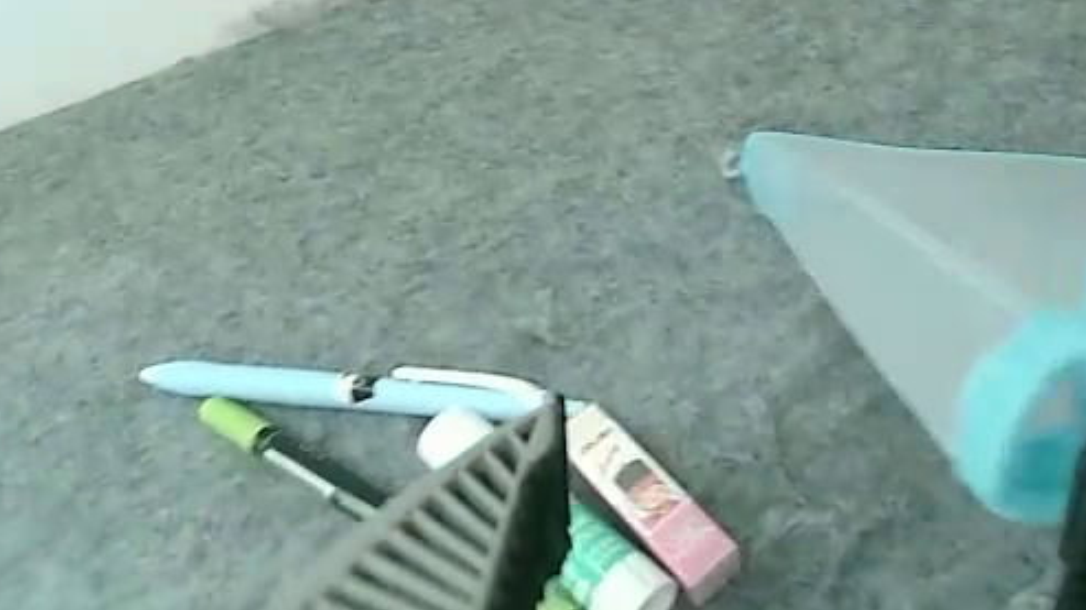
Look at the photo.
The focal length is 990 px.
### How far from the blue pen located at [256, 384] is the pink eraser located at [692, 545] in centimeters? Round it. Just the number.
14

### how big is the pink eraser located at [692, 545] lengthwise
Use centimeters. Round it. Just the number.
6

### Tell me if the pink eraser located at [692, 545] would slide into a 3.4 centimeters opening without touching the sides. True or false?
True

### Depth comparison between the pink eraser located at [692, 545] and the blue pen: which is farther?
blue pen

